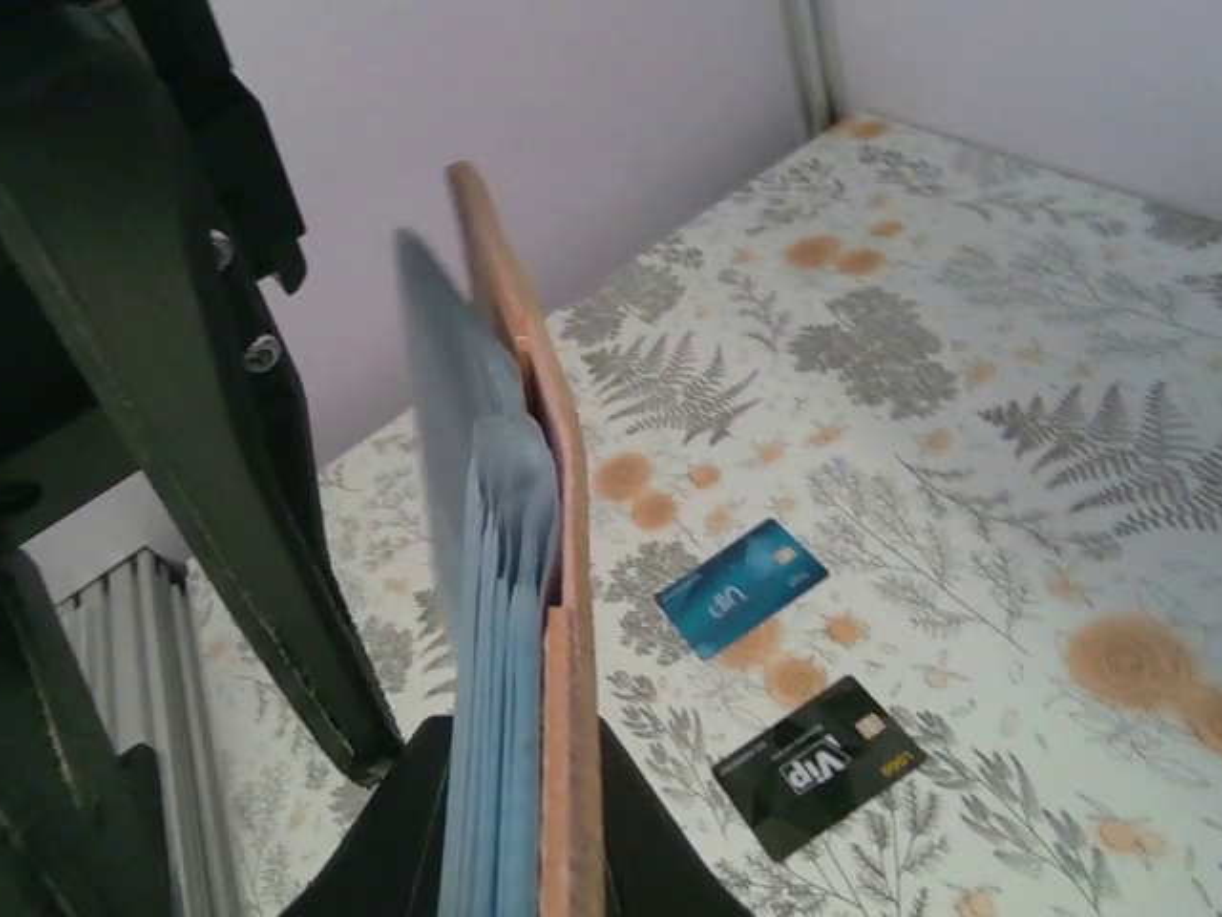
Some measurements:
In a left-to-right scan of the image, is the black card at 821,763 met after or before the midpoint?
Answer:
after
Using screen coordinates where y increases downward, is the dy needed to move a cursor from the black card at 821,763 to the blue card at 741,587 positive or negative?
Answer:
negative
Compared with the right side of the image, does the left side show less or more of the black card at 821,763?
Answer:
less
